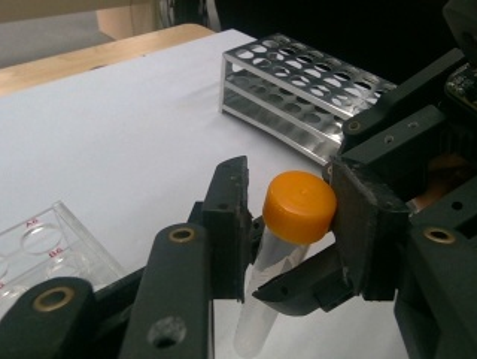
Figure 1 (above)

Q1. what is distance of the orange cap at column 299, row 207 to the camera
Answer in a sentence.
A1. It's 9.7 centimeters away.

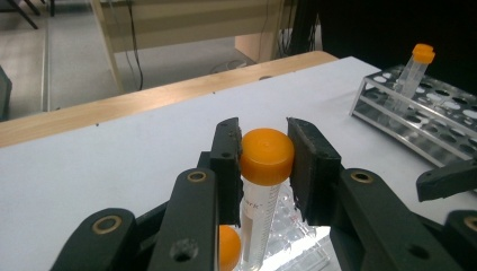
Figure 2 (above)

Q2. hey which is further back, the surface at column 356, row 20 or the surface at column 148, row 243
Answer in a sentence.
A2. The more distant is the surface at column 356, row 20.

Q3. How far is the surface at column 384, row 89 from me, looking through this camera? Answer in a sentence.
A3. It's about 35.6 centimeters away.

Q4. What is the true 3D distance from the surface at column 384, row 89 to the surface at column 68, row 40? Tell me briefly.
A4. Best guess: 298.5 centimeters.

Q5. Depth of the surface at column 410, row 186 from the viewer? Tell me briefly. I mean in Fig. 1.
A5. Estimated at 13.9 centimeters.

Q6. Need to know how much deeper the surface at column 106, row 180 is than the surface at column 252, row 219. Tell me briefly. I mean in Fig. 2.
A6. Around 16.9 centimeters, I think.

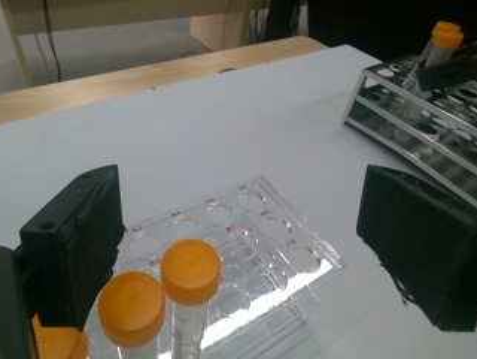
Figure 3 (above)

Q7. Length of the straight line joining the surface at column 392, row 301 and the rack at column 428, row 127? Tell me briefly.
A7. Roughly 19.3 centimeters in a straight line.

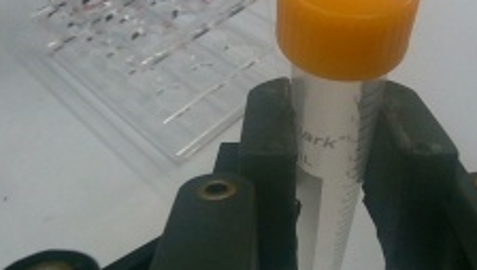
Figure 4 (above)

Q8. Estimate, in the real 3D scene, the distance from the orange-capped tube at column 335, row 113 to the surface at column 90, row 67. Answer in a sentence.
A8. I'd say 28.1 centimeters.

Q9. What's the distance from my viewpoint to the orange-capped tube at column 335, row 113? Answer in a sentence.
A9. It's about 7.2 centimeters away.

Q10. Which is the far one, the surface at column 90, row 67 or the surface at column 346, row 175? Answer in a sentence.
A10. The more distant is the surface at column 90, row 67.

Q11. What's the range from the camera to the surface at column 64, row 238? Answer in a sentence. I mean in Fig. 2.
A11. The camera is 23.5 centimeters from the surface at column 64, row 238.

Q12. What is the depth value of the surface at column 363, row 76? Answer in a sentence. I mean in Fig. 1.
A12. I'd estimate 33.5 centimeters.

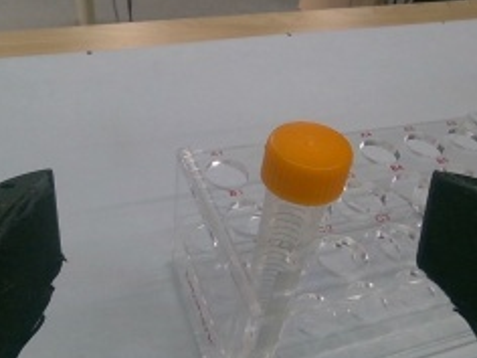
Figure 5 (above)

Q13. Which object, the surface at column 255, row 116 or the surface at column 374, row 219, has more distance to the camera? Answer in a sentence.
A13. The surface at column 255, row 116 is further.

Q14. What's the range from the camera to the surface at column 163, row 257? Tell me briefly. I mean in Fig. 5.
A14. Roughly 22.3 centimeters from the viewpoint.

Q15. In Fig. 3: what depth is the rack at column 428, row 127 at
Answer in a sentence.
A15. I'd say 35.3 centimeters.

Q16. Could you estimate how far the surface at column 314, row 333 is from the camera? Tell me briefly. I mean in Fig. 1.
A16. 21.0 centimeters.

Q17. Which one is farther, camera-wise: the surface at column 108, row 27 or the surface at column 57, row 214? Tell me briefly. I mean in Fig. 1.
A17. the surface at column 108, row 27

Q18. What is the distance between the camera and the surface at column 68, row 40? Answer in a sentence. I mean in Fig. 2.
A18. I'd say 244.6 centimeters.

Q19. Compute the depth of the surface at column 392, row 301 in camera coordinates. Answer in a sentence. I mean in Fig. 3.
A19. Its depth is about 25.2 centimeters.

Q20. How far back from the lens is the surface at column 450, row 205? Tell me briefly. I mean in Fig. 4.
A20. 7.2 centimeters or so.

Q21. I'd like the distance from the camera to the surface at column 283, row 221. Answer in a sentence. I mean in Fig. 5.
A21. It's about 11.5 centimeters away.

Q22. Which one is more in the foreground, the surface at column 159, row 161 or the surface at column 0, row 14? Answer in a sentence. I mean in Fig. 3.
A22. The closer one is the surface at column 159, row 161.

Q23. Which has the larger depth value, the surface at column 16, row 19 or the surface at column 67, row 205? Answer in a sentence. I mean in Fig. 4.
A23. The more distant is the surface at column 16, row 19.

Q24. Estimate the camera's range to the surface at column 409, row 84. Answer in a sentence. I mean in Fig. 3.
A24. It's about 35.7 centimeters away.

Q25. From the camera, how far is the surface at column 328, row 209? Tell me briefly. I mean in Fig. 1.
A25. Looks like 9.9 centimeters.

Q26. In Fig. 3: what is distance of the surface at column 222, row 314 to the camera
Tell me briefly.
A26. Approximately 15.3 centimeters.

